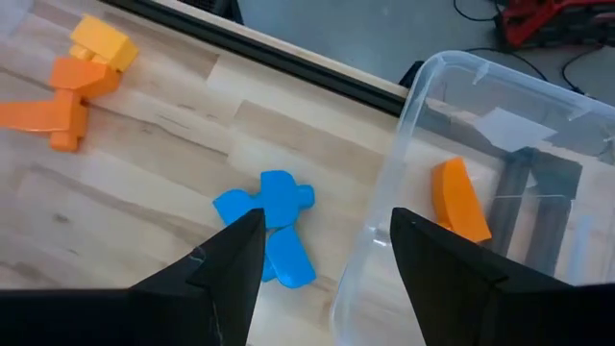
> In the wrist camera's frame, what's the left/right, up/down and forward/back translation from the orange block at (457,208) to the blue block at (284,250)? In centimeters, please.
left by 19.3 / down by 4.4 / back by 1.0
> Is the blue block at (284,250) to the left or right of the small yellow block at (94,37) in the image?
right
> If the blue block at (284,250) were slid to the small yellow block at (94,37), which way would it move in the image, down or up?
up
